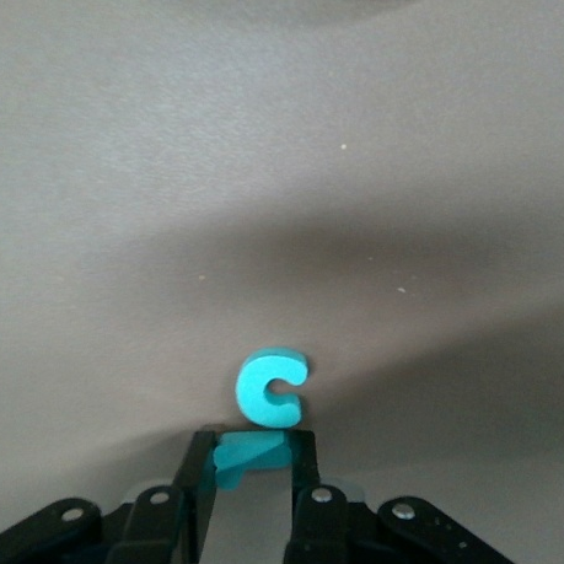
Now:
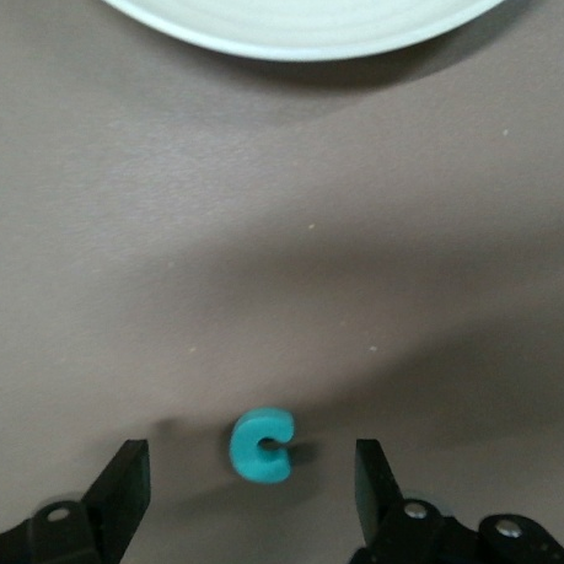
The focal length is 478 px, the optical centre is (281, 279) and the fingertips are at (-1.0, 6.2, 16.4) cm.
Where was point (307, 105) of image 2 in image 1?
[350, 3]
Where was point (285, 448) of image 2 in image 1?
[296, 393]
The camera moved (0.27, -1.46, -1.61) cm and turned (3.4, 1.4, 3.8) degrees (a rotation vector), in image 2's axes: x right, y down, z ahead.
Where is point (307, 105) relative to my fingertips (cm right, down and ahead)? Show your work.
In image 1: (350, 3)
Lens distortion: small
Corrected for the turn = (350, 3) rotated by (-3.4, -1.4, -3.8) degrees = (319, 37)
Parallax in y = 37 - 105 = -68 px
Pixels from centre = 37 - 279 = -242 px
Depth = (focal length * move down - pixels from centre * move ahead) / parallax = (478 * (-1.46) - (-242) * (-1.61)) / (-68) = (-697.88 - 389.62) / (-68) = -1087.5 / (-68) = 16.0 cm
Right of the camera = (x - centre x) * depth / focal length = (307 - 281) * 16.0 / 478 = 0.9 cm
Down from the camera = (y - centre y) * depth / focal length = (105 - 279) * 16.0 / 478 = -5.8 cm
From the fingertips = (right, down, depth) - fingertips = (0.9, -5.8, 16.0) - (-1.0, 6.2, 16.4) = (1.9, -12.0, -0.4) cm
If I closed now, would that point be between the fingertips? no
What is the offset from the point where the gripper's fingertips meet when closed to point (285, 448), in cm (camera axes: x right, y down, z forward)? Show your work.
In image 1: (296, 393)
Lens distortion: small
Corrected for the turn = (296, 393) rotated by (-3.4, -1.4, -3.8) degrees = (293, 422)
Parallax in y = 422 - 448 = -26 px
Pixels from centre = 422 - 279 = 143 px
Depth = (focal length * move down - pixels from centre * move ahead) / parallax = (478 * (-1.46) - 143 * (-1.61)) / (-26) = (-697.88 - (-230.23)) / (-26) = -467.65 / (-26) = 18.0 cm
Right of the camera = (x - centre x) * depth / focal length = (285 - 281) * 18.0 / 478 = 0.2 cm
Down from the camera = (y - centre y) * depth / focal length = (448 - 279) * 18.0 / 478 = 6.4 cm
From the fingertips = (right, down, depth) - fingertips = (0.2, 6.4, 18.0) - (-1.0, 6.2, 16.4) = (1.2, 0.2, 1.6) cm
If I closed now, would that point be between the fingertips? no
